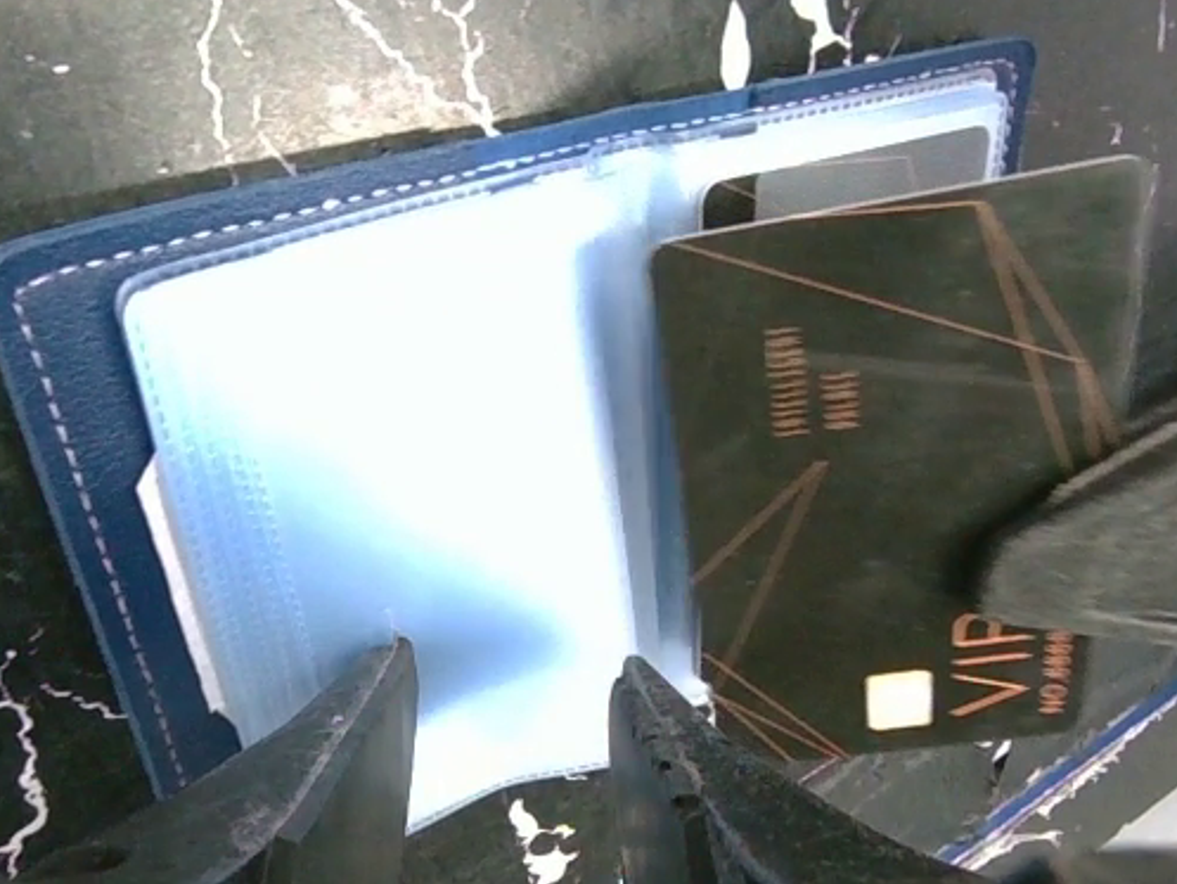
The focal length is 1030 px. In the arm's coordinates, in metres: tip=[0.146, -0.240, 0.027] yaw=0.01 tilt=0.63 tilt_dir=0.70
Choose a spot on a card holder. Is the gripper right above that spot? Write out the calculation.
Card holder: at (275, 342)
Where the gripper would land: (489, 651)
Error right in the image ~ -0.026 m
Error up in the image ~ 0.050 m
Image right, in the arm's axes = (cos(yaw), sin(yaw)) = (cos(0.01), sin(0.01)) = (1.000, 0.010)
Image up, in the arm's axes = (-sin(yaw), cos(yaw)) = (-0.010, 1.000)
Move = error right * image right + error up * image up = -0.026 * (1.000, 0.010) + 0.050 * (-0.010, 1.000) = (-0.026, 0.050) m
Target = tip + move = (0.146, -0.240) + (-0.026, 0.050) = (0.120, -0.190) m
Distance to move = sqrt((-0.026)**2 + 0.050**2) = 0.056 m
Lined up (within 0.02 m)? 0.056 >= 0.02, so no
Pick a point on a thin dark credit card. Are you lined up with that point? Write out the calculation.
Thin dark credit card: at (896, 332)
Where the gripper would land: (489, 651)
Error right in the image ~ 0.036 m
Error up in the image ~ 0.052 m
Image right, in the arm's axes = (cos(yaw), sin(yaw)) = (cos(0.01), sin(0.01)) = (1.000, 0.010)
Image up, in the arm's axes = (-sin(yaw), cos(yaw)) = (-0.010, 1.000)
Move = error right * image right + error up * image up = 0.036 * (1.000, 0.010) + 0.052 * (-0.010, 1.000) = (0.035, 0.052) m
Target = tip + move = (0.146, -0.240) + (0.035, 0.052) = (0.181, -0.188) m
Distance to move = sqrt(0.035**2 + 0.052**2) = 0.063 m
Lined up (within 0.02 m)? 0.063 >= 0.02, so no
